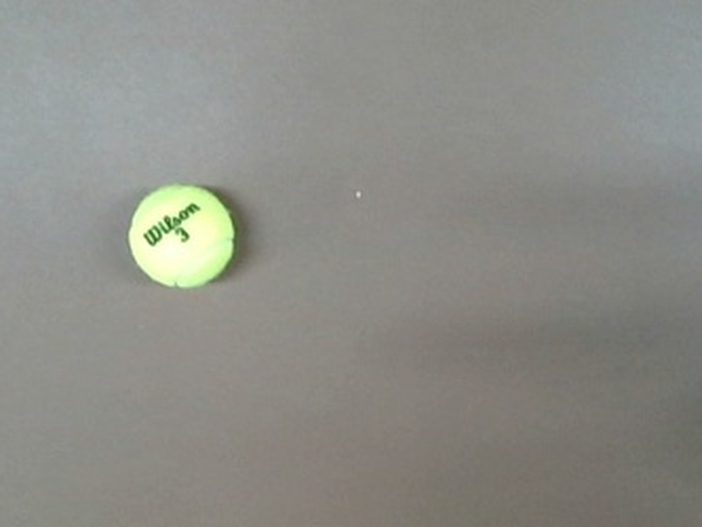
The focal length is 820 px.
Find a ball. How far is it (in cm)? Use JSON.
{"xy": [182, 237], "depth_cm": 52.3}
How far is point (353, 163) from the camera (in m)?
0.573
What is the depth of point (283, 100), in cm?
56.5
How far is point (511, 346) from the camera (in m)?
0.596
